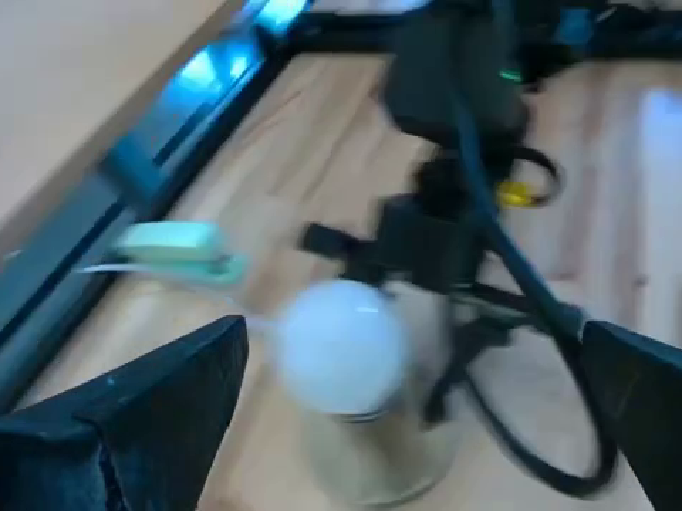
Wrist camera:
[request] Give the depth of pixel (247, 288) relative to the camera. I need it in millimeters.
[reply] It's about 416 millimeters away.
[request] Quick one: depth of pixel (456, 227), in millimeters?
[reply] That's 221 millimeters.
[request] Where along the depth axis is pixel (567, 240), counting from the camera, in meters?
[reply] About 0.370 meters from the camera.
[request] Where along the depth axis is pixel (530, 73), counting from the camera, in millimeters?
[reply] Approximately 270 millimeters.
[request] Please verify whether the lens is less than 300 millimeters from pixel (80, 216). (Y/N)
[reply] N
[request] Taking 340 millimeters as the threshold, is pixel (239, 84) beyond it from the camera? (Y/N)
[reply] Y
